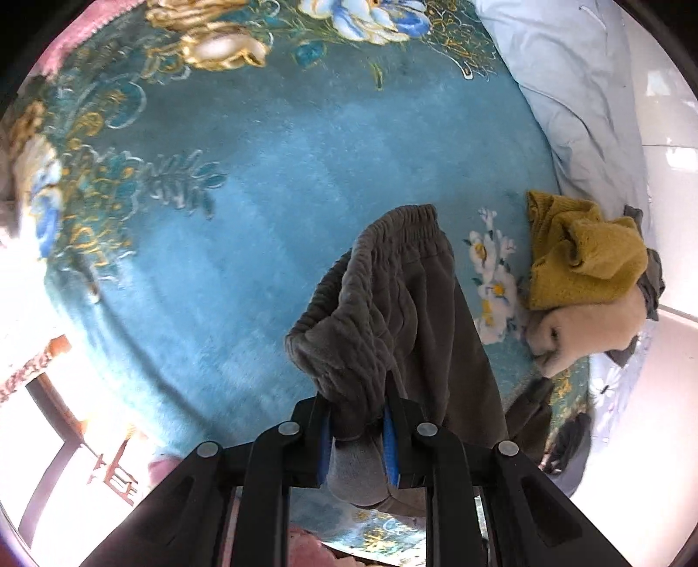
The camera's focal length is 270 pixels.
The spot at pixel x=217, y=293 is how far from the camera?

I'd estimate 0.259m.

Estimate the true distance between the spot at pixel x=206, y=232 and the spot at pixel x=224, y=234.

Approximately 0.020m.

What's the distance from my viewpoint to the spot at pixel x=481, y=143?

I'd say 0.299m.

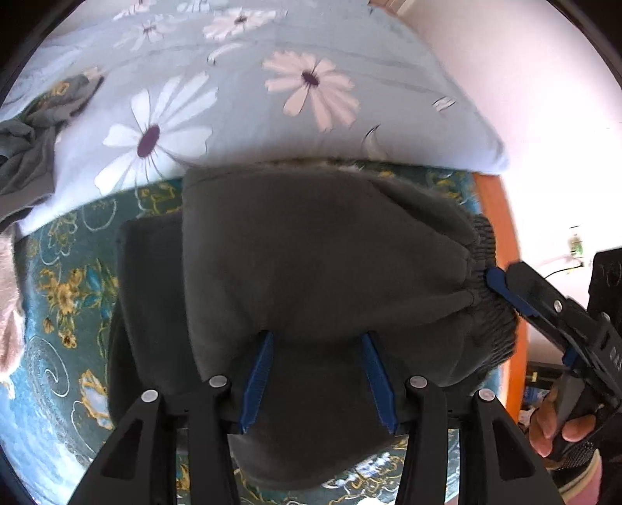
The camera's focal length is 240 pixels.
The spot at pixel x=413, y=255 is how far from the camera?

I'd estimate 0.137m.

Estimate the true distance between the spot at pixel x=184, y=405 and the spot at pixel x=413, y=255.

Approximately 0.139m.

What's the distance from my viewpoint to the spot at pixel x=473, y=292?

I'd say 0.146m.

